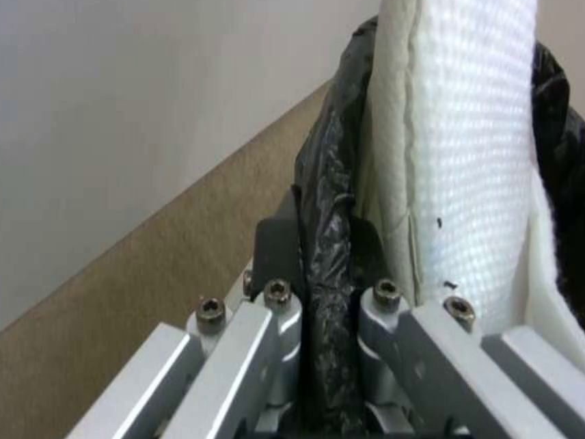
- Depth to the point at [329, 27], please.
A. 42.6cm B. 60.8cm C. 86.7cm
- B
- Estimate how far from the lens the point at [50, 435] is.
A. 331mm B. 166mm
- A
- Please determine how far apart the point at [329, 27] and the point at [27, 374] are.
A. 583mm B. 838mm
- A
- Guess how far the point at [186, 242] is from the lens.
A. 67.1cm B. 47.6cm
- B
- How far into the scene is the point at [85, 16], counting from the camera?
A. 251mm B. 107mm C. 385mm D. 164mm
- A
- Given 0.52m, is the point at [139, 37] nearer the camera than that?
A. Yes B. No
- A
